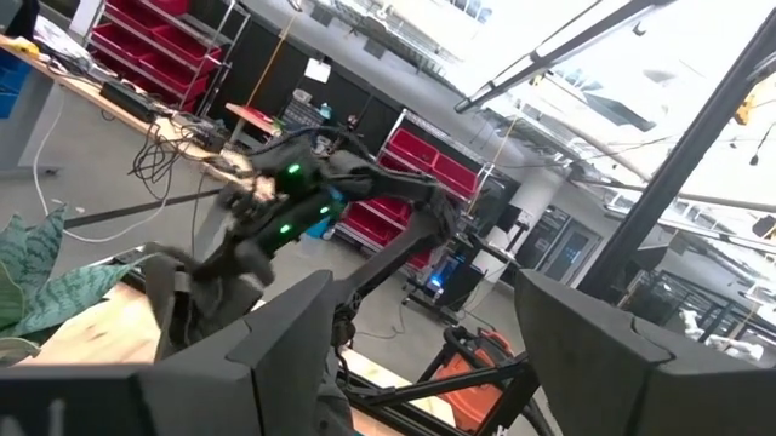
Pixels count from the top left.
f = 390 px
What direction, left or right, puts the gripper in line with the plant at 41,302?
Confirmed: left.
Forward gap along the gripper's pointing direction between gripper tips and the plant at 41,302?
18.1 centimeters from the fingertips.
